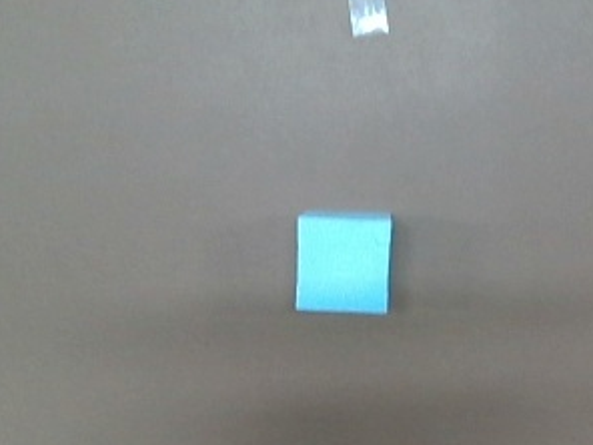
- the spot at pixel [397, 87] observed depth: 54.2 cm
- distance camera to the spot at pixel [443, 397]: 56.8 cm
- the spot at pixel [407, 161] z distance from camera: 54.8 cm
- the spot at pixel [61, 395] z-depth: 60.3 cm
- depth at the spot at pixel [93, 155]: 57.4 cm
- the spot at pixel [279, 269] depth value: 57.0 cm
